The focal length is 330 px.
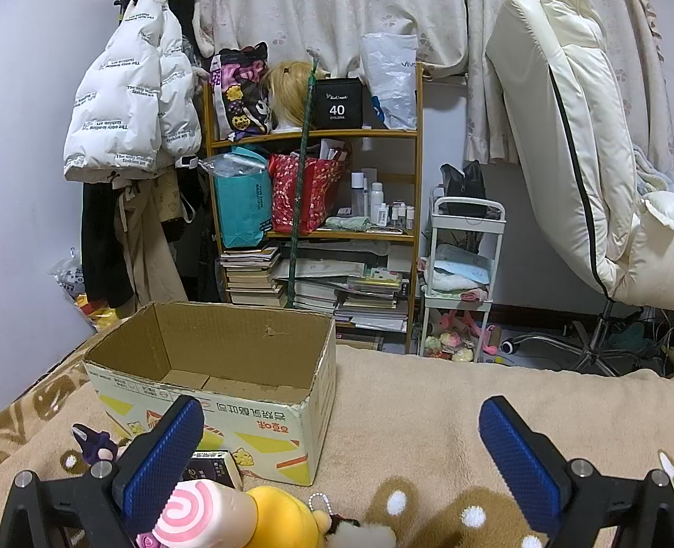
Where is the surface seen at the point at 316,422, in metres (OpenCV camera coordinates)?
(-0.018, 0.126, 0.259)

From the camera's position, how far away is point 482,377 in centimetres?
40.5

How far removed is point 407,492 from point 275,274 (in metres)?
0.939

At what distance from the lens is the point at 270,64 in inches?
40.00

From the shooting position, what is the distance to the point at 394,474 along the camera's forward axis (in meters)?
0.273

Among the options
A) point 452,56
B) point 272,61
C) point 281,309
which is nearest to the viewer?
point 281,309

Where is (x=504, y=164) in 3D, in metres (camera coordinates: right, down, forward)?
(0.611, -0.416, 1.051)

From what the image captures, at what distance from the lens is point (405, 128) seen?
88.5 cm

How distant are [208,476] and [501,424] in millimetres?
256

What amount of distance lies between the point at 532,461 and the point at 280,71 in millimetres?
1141

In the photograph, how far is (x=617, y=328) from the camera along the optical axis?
101.8 centimetres

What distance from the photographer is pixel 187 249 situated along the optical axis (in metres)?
1.182

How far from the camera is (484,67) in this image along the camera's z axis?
86.4cm

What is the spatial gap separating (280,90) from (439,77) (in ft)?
1.746

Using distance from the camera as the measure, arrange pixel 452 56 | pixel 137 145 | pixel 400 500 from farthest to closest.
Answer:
1. pixel 452 56
2. pixel 137 145
3. pixel 400 500

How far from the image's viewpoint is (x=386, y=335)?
1.152 m

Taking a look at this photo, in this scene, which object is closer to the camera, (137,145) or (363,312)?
(137,145)

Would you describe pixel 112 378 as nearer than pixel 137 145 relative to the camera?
Yes

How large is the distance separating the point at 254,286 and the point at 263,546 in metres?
1.004

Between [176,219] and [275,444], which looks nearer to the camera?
[275,444]

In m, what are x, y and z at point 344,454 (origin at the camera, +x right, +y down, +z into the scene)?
(0.008, 0.184, 0.300)

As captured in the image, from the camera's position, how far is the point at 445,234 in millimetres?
1052

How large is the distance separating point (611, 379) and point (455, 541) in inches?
14.88
